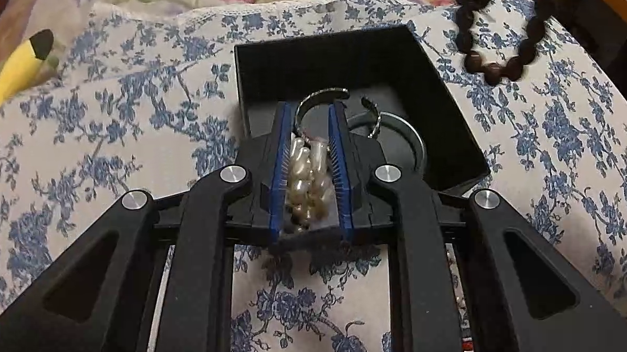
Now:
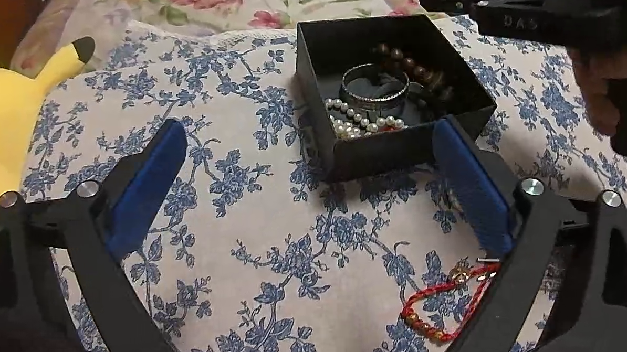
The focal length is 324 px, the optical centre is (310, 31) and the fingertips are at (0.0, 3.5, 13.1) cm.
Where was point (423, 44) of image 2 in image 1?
[404, 58]
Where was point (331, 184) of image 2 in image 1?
[276, 254]
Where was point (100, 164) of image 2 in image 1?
[36, 212]
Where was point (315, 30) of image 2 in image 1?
[252, 54]
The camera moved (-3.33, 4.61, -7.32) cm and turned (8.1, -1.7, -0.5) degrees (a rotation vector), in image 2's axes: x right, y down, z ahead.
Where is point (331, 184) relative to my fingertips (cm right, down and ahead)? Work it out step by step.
Match in image 1: (276, 254)
Lens distortion: too large to triangulate
Estimated depth: about 21.7 cm
Right of the camera: about 1.6 cm
Down from the camera: about 11.1 cm
Offset = (right, down, depth) - fingertips = (1.6, 11.1, 21.7) - (0.0, 3.5, 13.1) = (1.6, 7.6, 8.6) cm
Between the fingers? no
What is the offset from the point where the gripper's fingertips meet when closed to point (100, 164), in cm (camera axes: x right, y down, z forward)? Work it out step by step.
Match in image 1: (36, 212)
Lens distortion: too large to triangulate
Estimated depth: about 20.5 cm
Right of the camera: about -17.0 cm
Down from the camera: about 10.7 cm
Offset = (right, down, depth) - fingertips = (-17.0, 10.7, 20.5) - (0.0, 3.5, 13.1) = (-17.0, 7.2, 7.4) cm
Between the fingers? no
